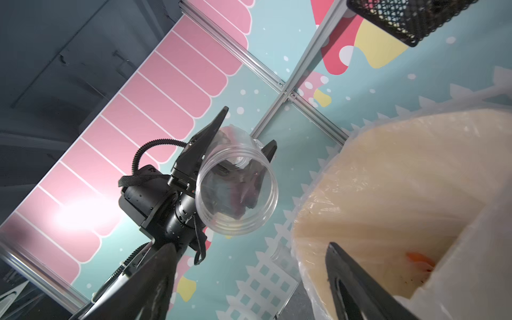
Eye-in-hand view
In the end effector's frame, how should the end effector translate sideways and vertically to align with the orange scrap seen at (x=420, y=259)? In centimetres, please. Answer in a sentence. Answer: The in-plane displacement from the gripper axis to the orange scrap seen at (x=420, y=259) amounts to 26.9 centimetres to the right and 18.0 centimetres down.
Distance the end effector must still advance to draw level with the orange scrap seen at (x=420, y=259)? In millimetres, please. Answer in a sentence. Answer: The remaining forward travel before the fingers are even with the orange scrap seen at (x=420, y=259) is 127 millimetres.
